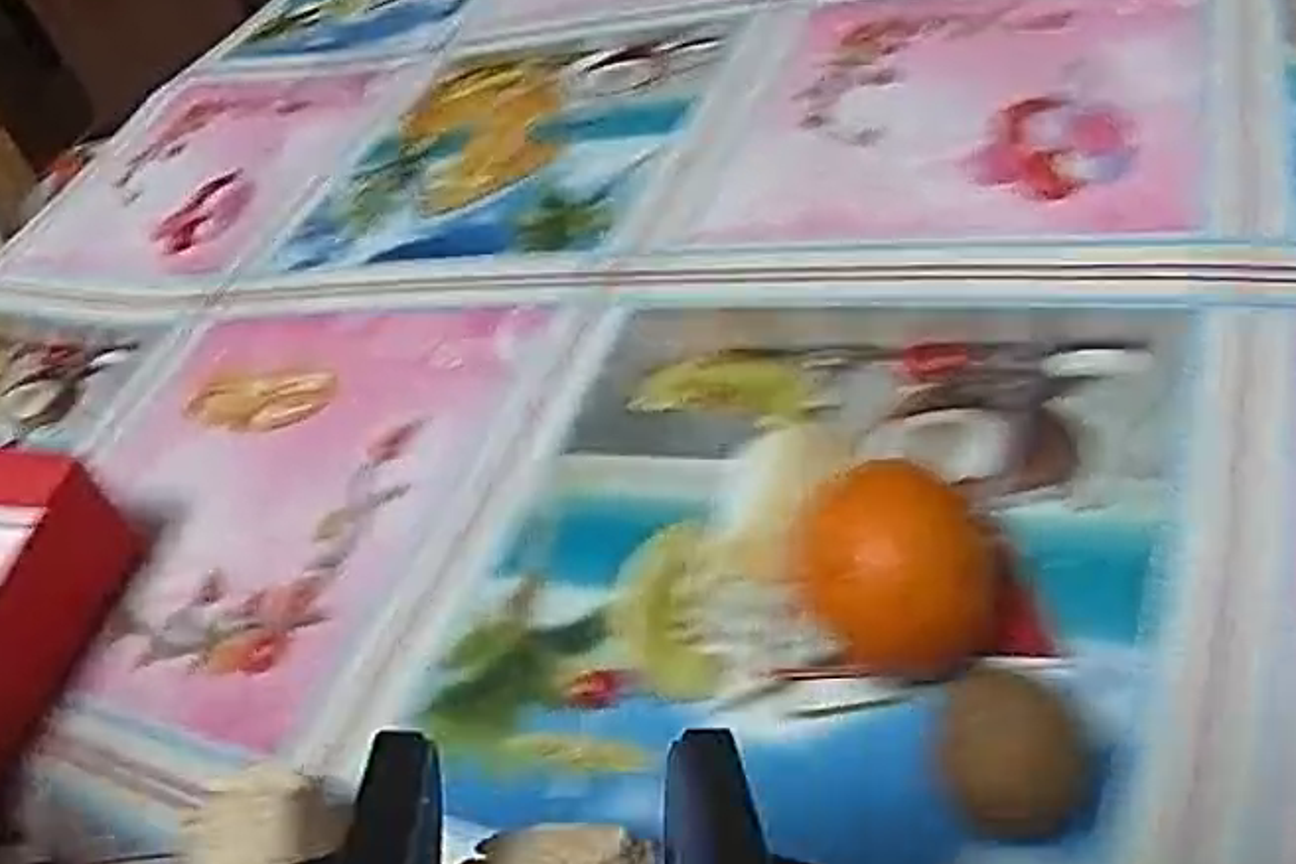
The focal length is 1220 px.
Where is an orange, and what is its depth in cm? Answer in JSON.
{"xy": [890, 549], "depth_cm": 16.3}
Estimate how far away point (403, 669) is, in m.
0.224
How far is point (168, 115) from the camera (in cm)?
49.5
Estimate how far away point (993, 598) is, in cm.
16.6
